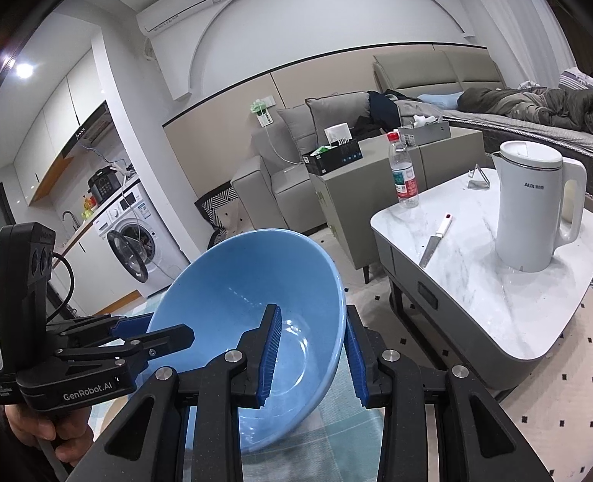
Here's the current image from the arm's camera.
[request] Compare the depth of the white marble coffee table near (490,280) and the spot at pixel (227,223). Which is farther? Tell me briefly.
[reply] I'd go with the spot at pixel (227,223).
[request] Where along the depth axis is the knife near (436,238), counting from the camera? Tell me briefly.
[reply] The camera is 48 centimetres from the knife near (436,238).
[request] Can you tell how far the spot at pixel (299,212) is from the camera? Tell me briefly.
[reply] That's 140 centimetres.
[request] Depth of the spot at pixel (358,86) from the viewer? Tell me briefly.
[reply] About 173 centimetres from the camera.
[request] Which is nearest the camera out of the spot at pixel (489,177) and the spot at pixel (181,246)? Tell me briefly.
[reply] The spot at pixel (489,177) is in front.
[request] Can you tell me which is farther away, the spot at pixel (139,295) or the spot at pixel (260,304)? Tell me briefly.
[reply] The spot at pixel (139,295) lies farther out.
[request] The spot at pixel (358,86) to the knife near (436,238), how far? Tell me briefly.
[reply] About 189 centimetres apart.
